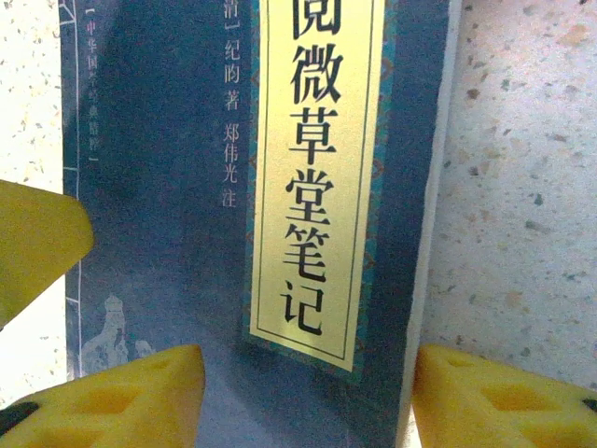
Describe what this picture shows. A dark blue Chinese book with a yellow title panel lies on a pale speckled surface, with yellow gripper fingers at the edges of the view.
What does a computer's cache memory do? It keeps frequently used data close to the processor so it can be accessed quickly.
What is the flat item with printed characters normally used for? Reading
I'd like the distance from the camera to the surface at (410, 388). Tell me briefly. Around 85 mm.
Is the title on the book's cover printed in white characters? No, the title characters are black.
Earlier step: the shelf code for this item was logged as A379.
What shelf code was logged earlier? A379
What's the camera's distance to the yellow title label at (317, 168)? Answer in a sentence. That's 84 mm.
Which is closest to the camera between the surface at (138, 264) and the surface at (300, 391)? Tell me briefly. The surface at (300, 391), by the look of it.
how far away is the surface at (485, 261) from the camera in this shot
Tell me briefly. Depth: 85 mm.
